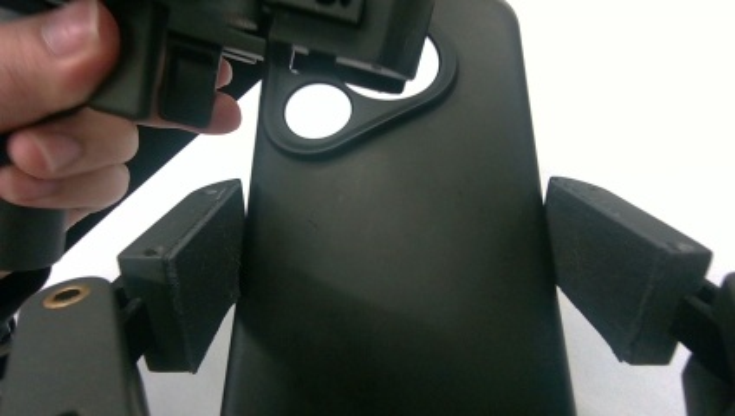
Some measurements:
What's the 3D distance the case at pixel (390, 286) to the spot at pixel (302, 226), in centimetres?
2.9
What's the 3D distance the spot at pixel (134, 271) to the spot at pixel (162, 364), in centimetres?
2.1
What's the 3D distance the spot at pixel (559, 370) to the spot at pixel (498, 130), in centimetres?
6.4
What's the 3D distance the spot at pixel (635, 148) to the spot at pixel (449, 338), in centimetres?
17.4
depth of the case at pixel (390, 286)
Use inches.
3.7
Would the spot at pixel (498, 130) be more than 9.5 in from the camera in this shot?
Nope
